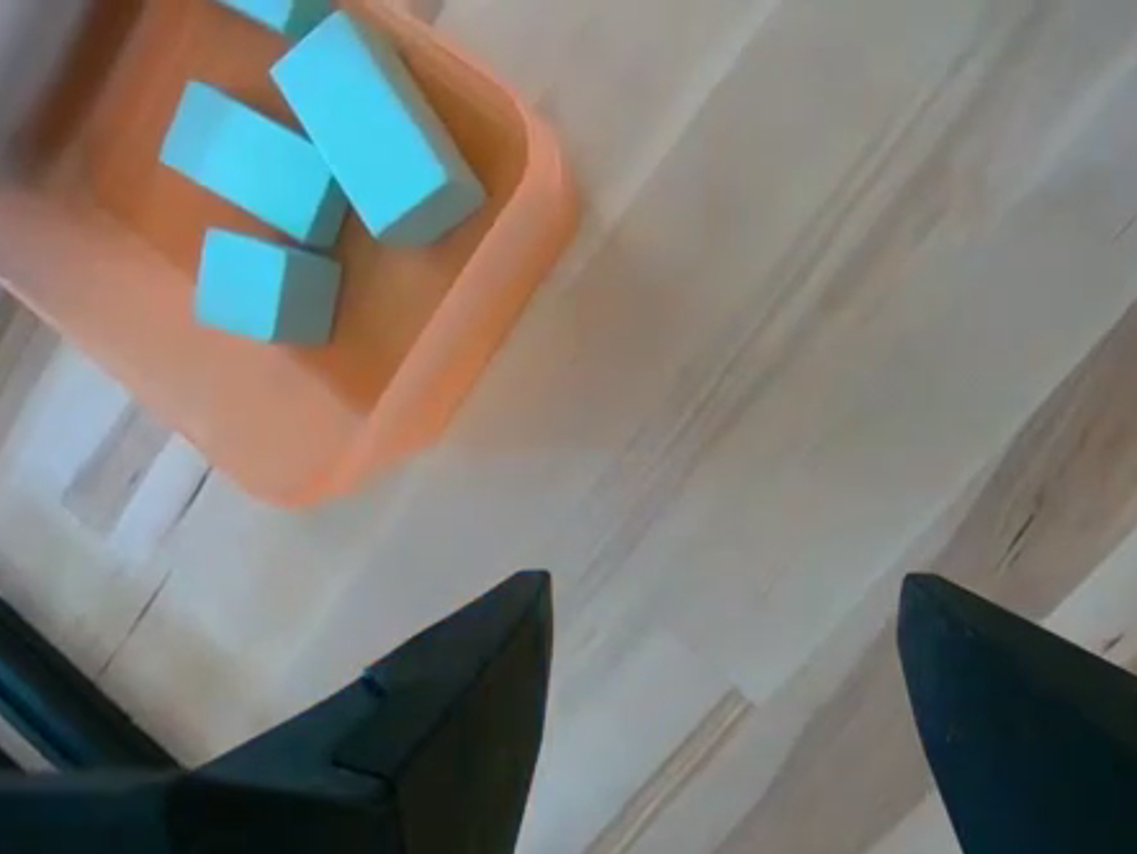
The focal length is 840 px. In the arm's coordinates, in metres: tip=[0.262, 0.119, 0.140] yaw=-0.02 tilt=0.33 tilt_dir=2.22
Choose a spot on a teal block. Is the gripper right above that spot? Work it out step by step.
Teal block: at (340, 75)
Going straight down, the gripper lands at: (803, 489)
Error right in the picture ≈ -0.131 m
Error up in the picture ≈ 0.122 m
Picture right, in the arm's axes = (cos(yaw), sin(yaw)) = (cos(-0.02), sin(-0.02)) = (1.000, -0.020)
Picture up, in the arm's axes = (-sin(yaw), cos(yaw)) = (0.020, 1.000)
Move = error right · picture right + error up · picture up = -0.131 · (1.000, -0.020) + 0.122 · (0.020, 1.000) = (-0.129, 0.125) m
New position = tip + move = (0.262, 0.119) + (-0.129, 0.125) = (0.133, 0.244) m
Length of the move = √((-0.129)² + 0.125²) = 0.180 m
Lined up (within 0.02 m)? 0.180 ≥ 0.02, so no
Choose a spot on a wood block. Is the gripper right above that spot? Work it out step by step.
Wood block: at (266, 286)
Going straight down, the gripper lands at: (803, 489)
Error right in the picture ≈ -0.161 m
Error up in the picture ≈ 0.064 m
Picture right, in the arm's axes = (cos(yaw), sin(yaw)) = (cos(-0.02), sin(-0.02)) = (1.000, -0.020)
Picture up, in the arm's axes = (-sin(yaw), cos(yaw)) = (0.020, 1.000)
Move = error right · picture right + error up · picture up = -0.161 · (1.000, -0.020) + 0.064 · (0.020, 1.000) = (-0.160, 0.067) m
New position = tip + move = (0.262, 0.119) + (-0.160, 0.067) = (0.102, 0.186) m
Length of the move = √((-0.160)² + 0.067²) = 0.173 m
Lined up (within 0.02 m)? 0.173 ≥ 0.02, so no
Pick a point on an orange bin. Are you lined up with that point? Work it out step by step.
Orange bin: at (9, 104)
Going straight down, the gripper lands at: (803, 489)
Error right in the picture ≈ -0.257 m
Error up in the picture ≈ 0.126 m
Picture right, in the arm's axes = (cos(yaw), sin(yaw)) = (cos(-0.02), sin(-0.02)) = (1.000, -0.020)
Picture up, in the arm's axes = (-sin(yaw), cos(yaw)) = (0.020, 1.000)
Move = error right · picture right + error up · picture up = -0.257 · (1.000, -0.020) + 0.126 · (0.020, 1.000) = (-0.254, 0.131) m
New position = tip + move = (0.262, 0.119) + (-0.254, 0.131) = (0.008, 0.250) m
Length of the move = √((-0.254)² + 0.131²) = 0.286 m
Lined up (within 0.02 m)? 0.286 ≥ 0.02, so no
